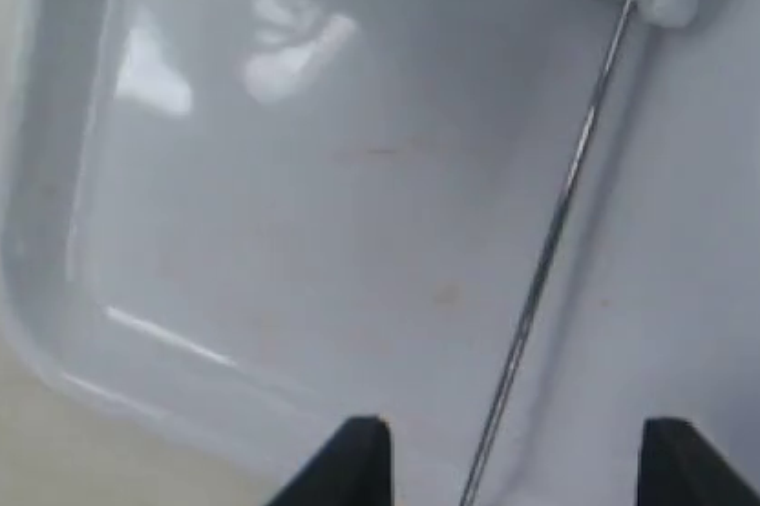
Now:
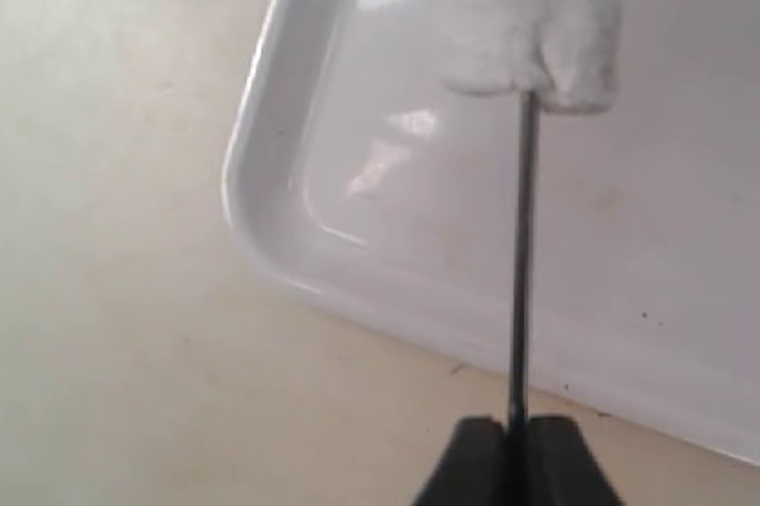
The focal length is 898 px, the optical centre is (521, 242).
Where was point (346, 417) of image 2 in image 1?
out of view
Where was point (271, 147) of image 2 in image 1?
[33, 217]
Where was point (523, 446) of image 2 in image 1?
on the gripper
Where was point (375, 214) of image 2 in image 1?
[169, 301]
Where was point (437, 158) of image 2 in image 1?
[234, 235]
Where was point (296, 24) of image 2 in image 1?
[37, 61]
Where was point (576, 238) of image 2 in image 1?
[408, 342]
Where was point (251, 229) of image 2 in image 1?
[23, 319]
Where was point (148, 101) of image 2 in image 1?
out of view
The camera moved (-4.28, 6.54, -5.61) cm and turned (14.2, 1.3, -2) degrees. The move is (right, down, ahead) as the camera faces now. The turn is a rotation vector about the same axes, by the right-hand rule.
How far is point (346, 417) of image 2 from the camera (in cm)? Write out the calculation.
In image 1: out of view, so can't triangulate
Depth by eye ≈ 24.3 cm
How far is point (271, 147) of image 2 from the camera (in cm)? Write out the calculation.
In image 1: (33, 217)
Lens distortion: small
With the camera's turn undone = (33, 217) rotated by (-14.2, -1.3, 2) degrees = (-8, 426)
Shift in x = -8 - 271 = -279 px
Pixels from centre = -8 - 521 = -529 px
Depth = (focal length * move right - pixels from centre * move ahead) / shift = (898 * (-4.28) - (-529) * (-5.61)) / (-279) = (-3843.44 - 2967.69) / (-279) = -6811.13 / (-279) = 24.4 cm
